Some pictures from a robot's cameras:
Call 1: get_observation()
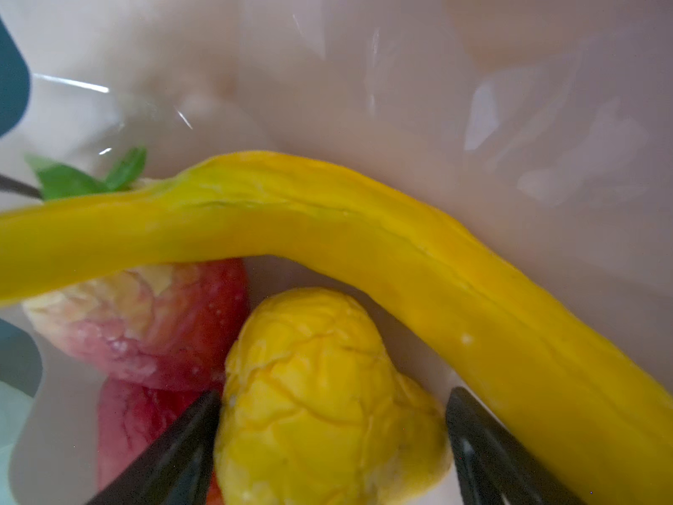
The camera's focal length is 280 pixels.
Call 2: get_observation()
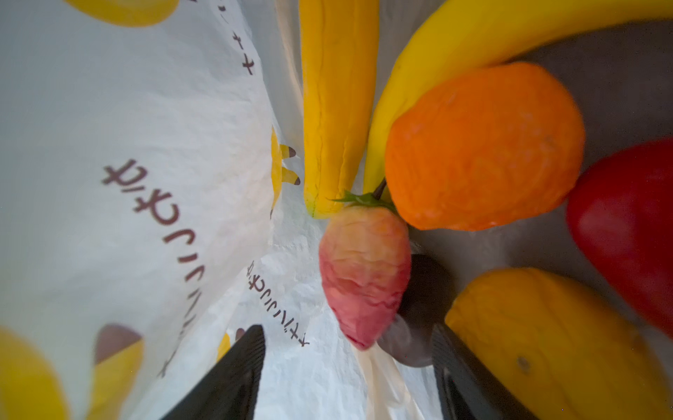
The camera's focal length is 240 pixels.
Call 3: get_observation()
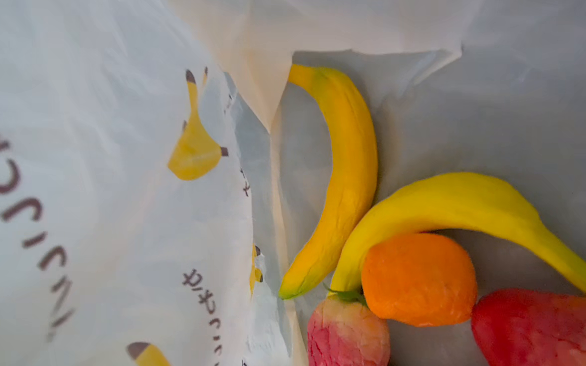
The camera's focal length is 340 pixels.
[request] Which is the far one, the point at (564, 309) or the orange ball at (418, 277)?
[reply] the orange ball at (418, 277)
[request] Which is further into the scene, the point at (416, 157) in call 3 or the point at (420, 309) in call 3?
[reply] the point at (416, 157) in call 3
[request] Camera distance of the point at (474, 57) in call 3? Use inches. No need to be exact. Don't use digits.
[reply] seven inches
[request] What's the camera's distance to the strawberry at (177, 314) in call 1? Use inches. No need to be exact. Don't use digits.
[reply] three inches
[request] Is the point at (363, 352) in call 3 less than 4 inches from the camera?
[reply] nope
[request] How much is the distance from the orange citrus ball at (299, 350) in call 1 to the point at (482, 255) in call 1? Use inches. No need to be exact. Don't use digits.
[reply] two inches
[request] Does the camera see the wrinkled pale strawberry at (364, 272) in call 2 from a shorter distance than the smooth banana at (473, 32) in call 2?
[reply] nope
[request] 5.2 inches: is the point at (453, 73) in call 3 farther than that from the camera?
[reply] yep
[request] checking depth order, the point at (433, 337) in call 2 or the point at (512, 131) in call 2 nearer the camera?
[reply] the point at (512, 131) in call 2
